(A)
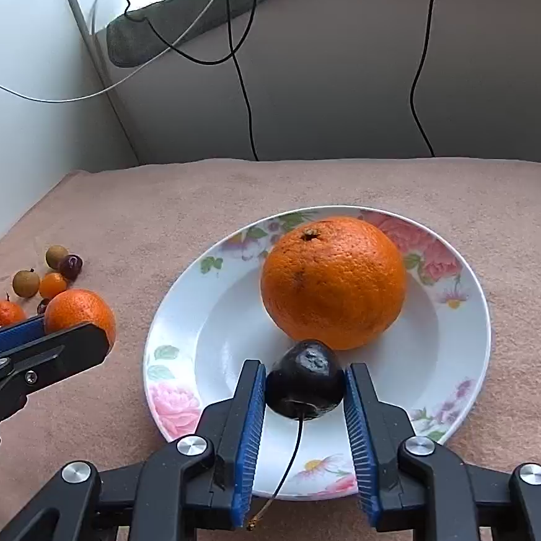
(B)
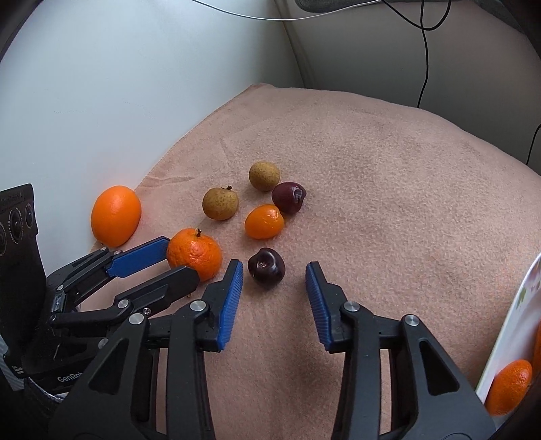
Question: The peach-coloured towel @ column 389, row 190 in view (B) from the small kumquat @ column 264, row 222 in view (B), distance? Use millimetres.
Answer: The straight-line distance between the peach-coloured towel @ column 389, row 190 in view (B) and the small kumquat @ column 264, row 222 in view (B) is 95 millimetres.

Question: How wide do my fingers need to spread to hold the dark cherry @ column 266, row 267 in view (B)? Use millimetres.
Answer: Width-wise, the dark cherry @ column 266, row 267 in view (B) comes in at 21 millimetres.

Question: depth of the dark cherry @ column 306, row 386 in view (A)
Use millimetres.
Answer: By my estimate, the dark cherry @ column 306, row 386 in view (A) is 110 millimetres from the camera.

